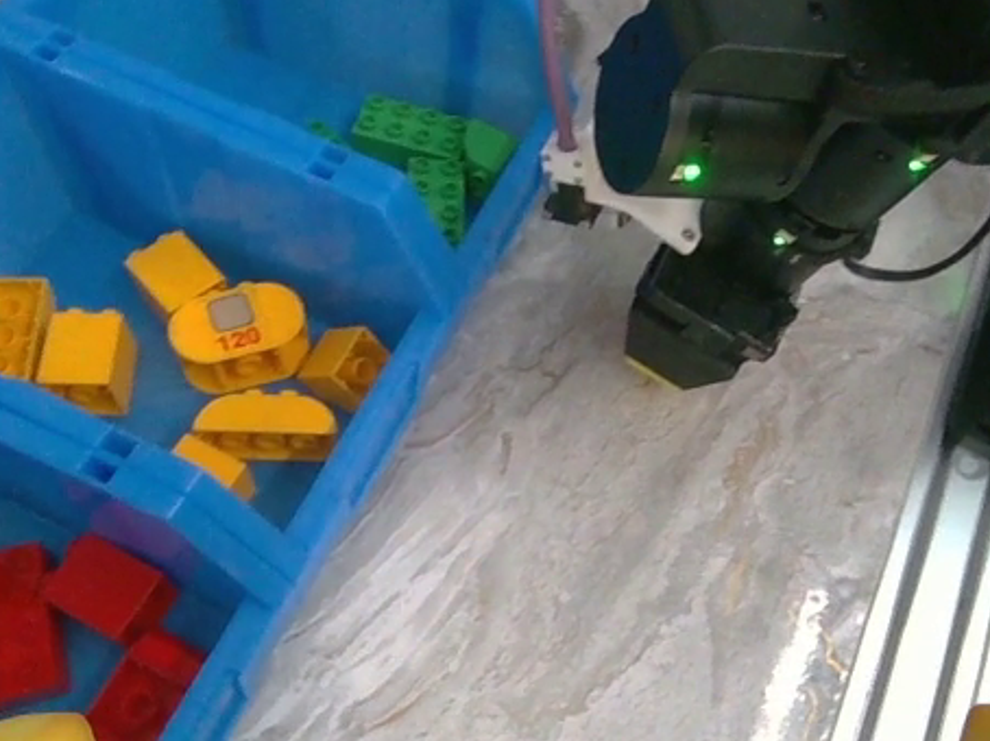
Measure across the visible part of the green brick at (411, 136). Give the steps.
Real span ≈ 6.4 cm
Endpoints: (355, 122), (463, 150)
Span in pixels = √((463 − 355)² + (150 − 122)²) = 112 px
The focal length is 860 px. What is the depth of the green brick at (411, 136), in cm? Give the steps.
Depth = focal length × real span ÷ span in pixels = 860 × 6.4 ÷ 112 = 49.1 cm
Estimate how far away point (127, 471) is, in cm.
29.4
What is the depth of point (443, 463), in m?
0.43
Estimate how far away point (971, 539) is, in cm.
44.6
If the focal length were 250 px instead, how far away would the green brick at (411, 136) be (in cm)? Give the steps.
Depth = focal length × real span ÷ span in pixels = 250 × 6.4 ÷ 112 = 14.3 cm
